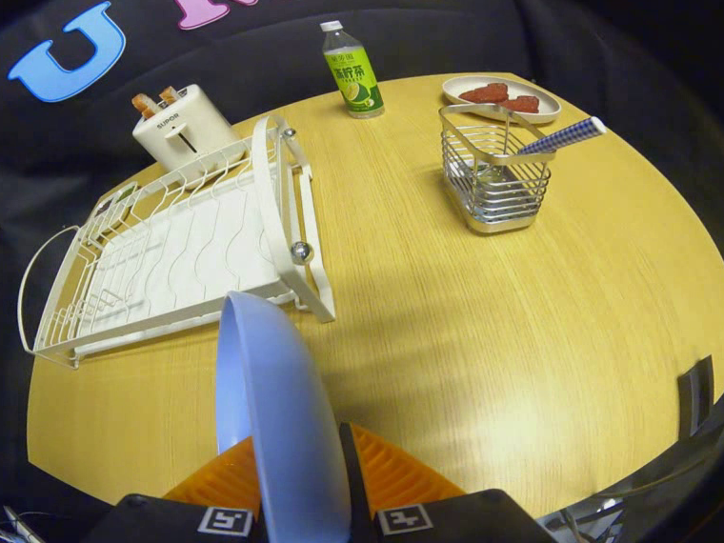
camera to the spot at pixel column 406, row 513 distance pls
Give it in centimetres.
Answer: 6 centimetres
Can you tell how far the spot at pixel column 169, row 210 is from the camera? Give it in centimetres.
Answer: 40 centimetres
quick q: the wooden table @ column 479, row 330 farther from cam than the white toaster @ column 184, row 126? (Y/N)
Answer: N
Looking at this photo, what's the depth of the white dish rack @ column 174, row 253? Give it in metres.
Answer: 0.34 metres
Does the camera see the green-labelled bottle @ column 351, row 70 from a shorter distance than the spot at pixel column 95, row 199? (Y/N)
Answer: Y
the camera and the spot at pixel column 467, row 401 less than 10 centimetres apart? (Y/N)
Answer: N
